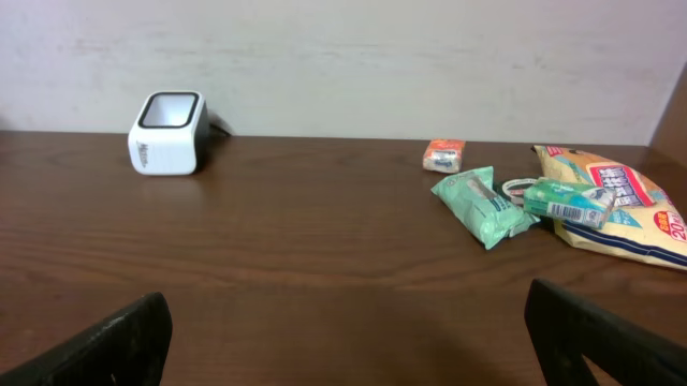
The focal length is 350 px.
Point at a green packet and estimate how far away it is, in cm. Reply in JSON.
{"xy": [495, 220], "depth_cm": 36.4}
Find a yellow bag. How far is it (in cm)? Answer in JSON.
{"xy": [640, 236], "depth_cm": 34.6}
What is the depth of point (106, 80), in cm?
56.9
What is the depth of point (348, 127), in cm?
60.6
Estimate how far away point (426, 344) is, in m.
0.27
